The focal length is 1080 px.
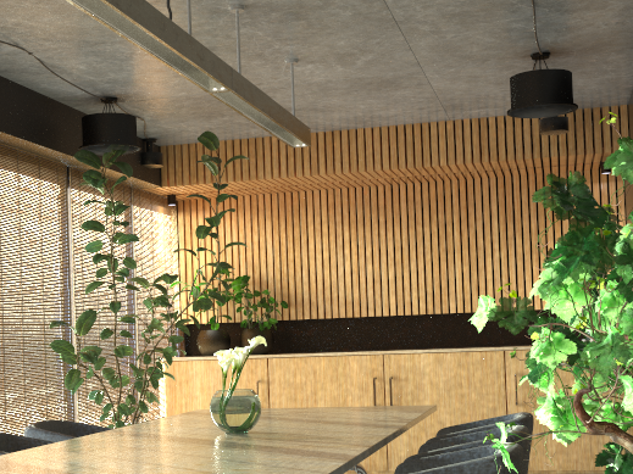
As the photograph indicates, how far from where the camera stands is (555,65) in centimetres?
862

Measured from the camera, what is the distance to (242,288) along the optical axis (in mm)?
11732

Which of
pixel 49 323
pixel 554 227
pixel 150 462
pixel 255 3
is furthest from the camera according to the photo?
pixel 554 227

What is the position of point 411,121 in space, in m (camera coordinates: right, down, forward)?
(0.91, -1.11, 10.60)

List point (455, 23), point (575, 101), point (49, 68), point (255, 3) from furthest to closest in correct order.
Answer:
point (575, 101), point (49, 68), point (455, 23), point (255, 3)

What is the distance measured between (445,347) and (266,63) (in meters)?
4.67

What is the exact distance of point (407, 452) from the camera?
1101cm

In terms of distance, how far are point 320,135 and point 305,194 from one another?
1317 millimetres

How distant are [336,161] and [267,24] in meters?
3.82

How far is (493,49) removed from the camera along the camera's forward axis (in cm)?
804

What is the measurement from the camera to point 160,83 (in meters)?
8.57

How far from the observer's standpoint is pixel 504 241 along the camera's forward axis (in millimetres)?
11566

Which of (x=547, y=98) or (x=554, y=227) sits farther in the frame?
(x=554, y=227)

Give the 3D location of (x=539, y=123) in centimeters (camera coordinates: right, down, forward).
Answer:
(202, -102, 1003)

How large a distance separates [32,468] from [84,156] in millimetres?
4517

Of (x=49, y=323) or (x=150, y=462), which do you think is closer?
(x=150, y=462)

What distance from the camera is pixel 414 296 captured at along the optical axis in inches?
462

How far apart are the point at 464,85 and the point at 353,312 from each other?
3.53m

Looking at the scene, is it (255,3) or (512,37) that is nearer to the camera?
(255,3)

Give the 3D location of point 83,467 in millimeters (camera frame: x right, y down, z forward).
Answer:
(-1015, 1004, 4621)

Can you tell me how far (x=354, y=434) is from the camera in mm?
5736

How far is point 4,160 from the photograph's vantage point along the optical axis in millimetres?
8524

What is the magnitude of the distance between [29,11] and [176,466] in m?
3.30
